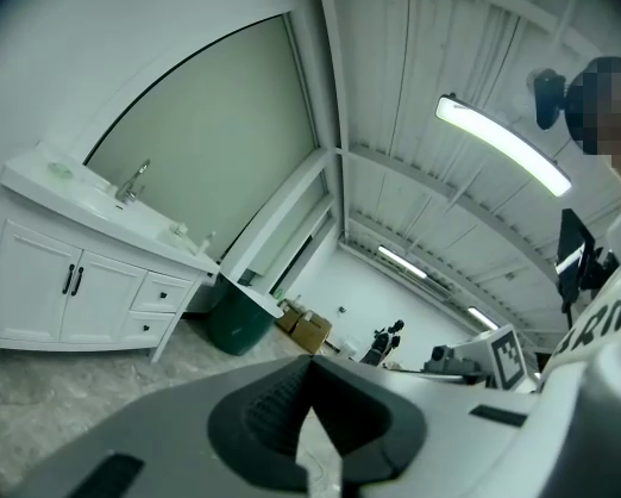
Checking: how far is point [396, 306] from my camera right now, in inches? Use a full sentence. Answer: Seen from the camera, point [396, 306] lies at a depth of 172.1 inches.
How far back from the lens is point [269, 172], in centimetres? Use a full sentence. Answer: From where the picture was taken, point [269, 172] is about 186.1 centimetres away.
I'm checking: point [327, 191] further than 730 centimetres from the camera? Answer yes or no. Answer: no
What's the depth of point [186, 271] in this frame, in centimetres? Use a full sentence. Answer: From the lens, point [186, 271] is about 81.0 centimetres away.
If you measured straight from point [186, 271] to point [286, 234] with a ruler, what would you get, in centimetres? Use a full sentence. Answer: A straight line from point [186, 271] to point [286, 234] would be 204.4 centimetres long.
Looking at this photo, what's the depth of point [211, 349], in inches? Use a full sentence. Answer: Along the camera's viewing axis, point [211, 349] is 53.1 inches out.
